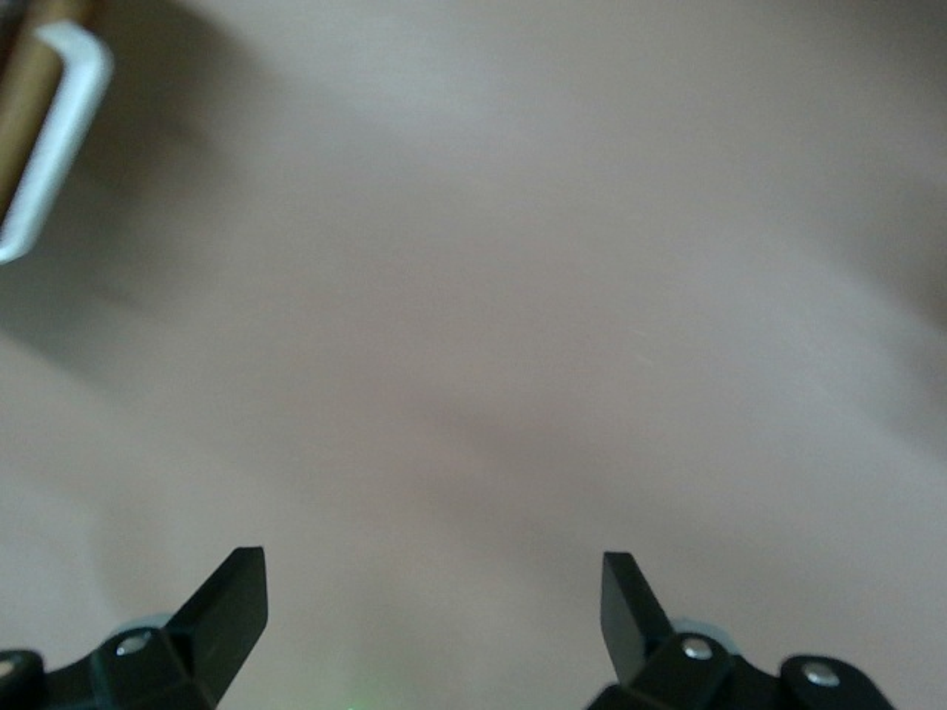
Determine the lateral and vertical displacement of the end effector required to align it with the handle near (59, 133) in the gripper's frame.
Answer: Left: 26.2 cm / up: 18.2 cm
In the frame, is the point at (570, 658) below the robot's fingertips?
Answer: Yes
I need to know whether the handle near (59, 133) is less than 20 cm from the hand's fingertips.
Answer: No
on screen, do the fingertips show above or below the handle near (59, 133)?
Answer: Below
